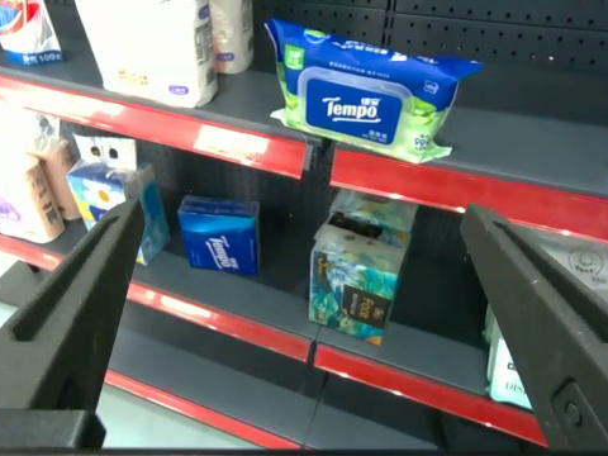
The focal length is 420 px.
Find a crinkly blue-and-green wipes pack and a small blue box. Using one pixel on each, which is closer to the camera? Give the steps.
Crinkly blue-and-green wipes pack: pixel (369, 94), depth ≈ 39.3 cm
Small blue box: pixel (219, 221), depth ≈ 77.7 cm
Compare the depths: 39.3 < 77.7
Answer: crinkly blue-and-green wipes pack
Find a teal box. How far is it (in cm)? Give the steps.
Pixel: (355, 261)
Opposite edges: (310, 272), (394, 296)
Span in pixels = √((394 - 310)² + (296 - 272)²) = 87 px
Actual span ≈ 13.5 cm
Depth = focal length · actual span / span in pixels = 420 · 13.5 / 87 = 65.2 cm
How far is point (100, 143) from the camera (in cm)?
80.1
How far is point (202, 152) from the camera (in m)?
0.51
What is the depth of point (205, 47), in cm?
47.9
